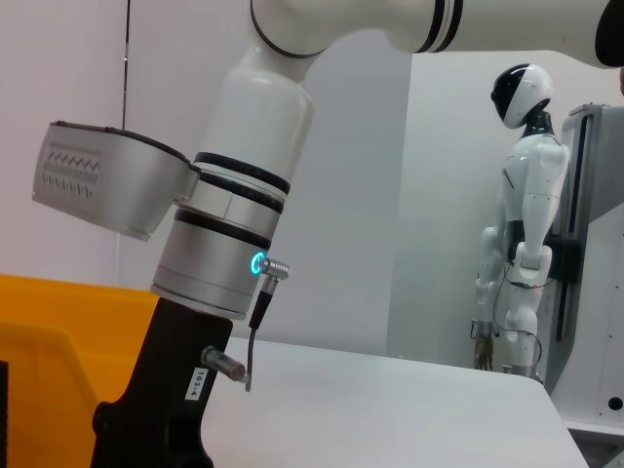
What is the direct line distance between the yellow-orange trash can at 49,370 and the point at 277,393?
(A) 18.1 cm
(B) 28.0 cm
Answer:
(B) 28.0 cm
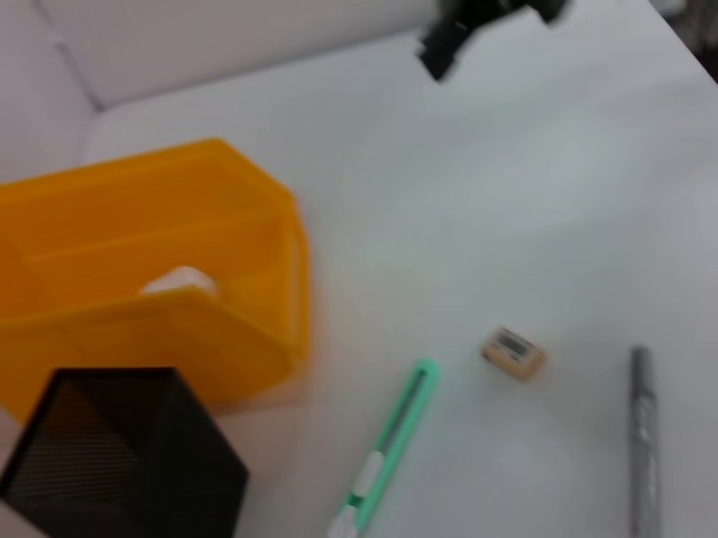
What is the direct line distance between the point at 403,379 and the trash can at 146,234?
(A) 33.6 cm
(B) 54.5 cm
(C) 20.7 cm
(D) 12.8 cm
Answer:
(C) 20.7 cm
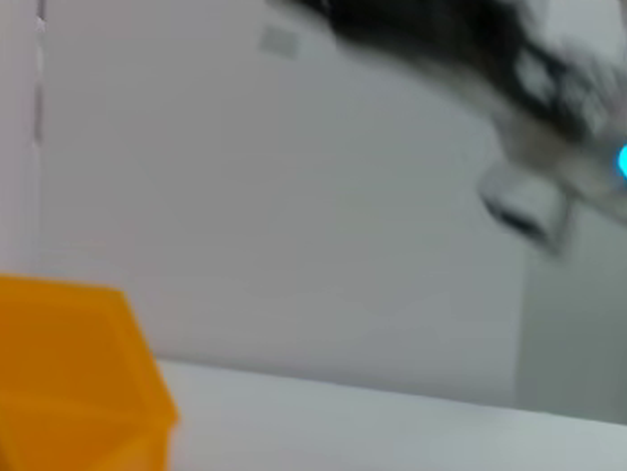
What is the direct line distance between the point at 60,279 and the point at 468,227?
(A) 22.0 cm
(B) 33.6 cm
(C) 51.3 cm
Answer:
(B) 33.6 cm
